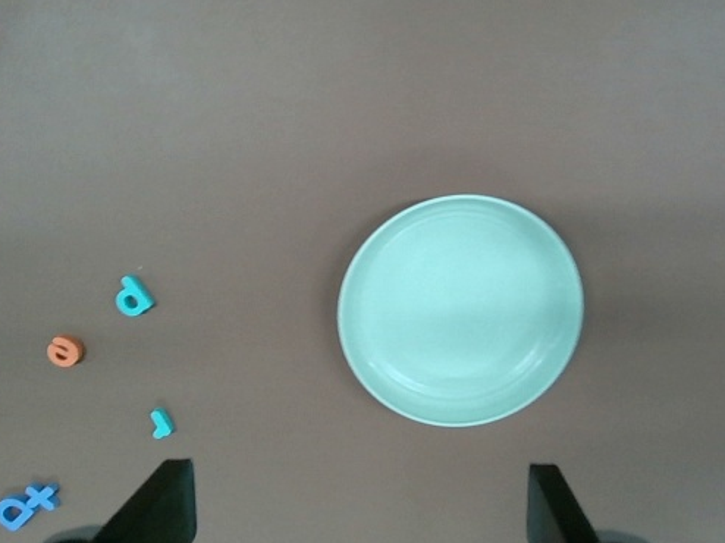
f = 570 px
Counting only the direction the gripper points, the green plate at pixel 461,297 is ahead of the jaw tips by 31.6 centimeters.
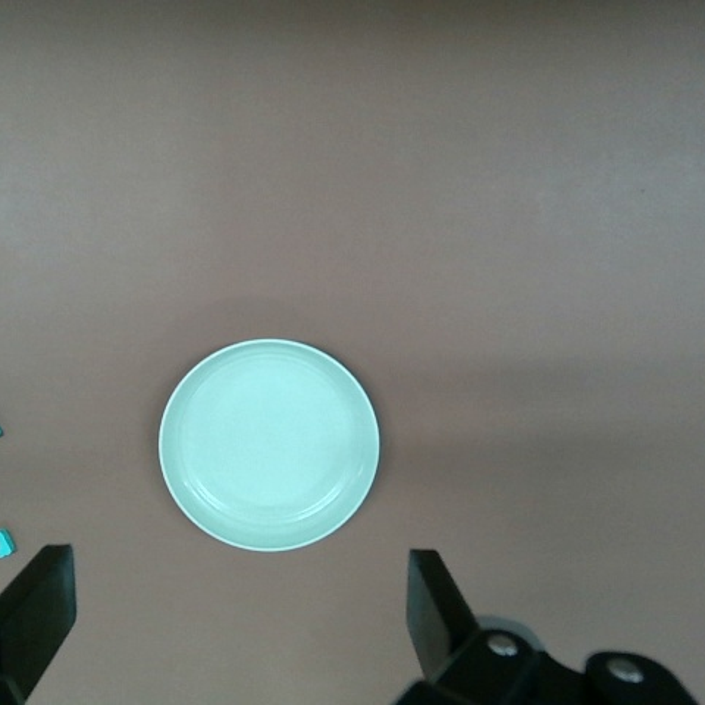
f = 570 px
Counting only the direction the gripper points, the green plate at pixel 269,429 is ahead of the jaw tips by 36.4 centimeters.
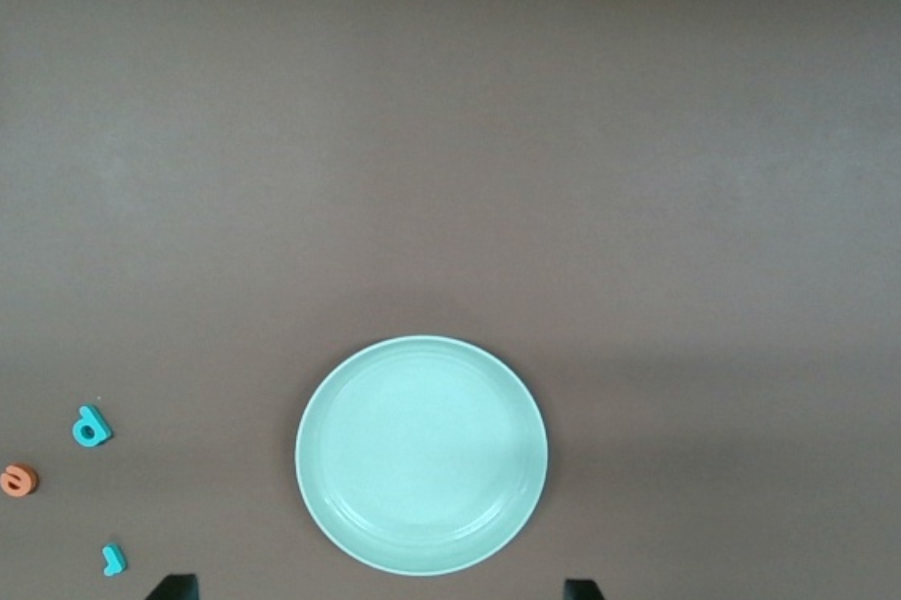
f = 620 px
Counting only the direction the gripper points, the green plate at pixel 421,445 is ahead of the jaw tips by 34.1 centimeters.
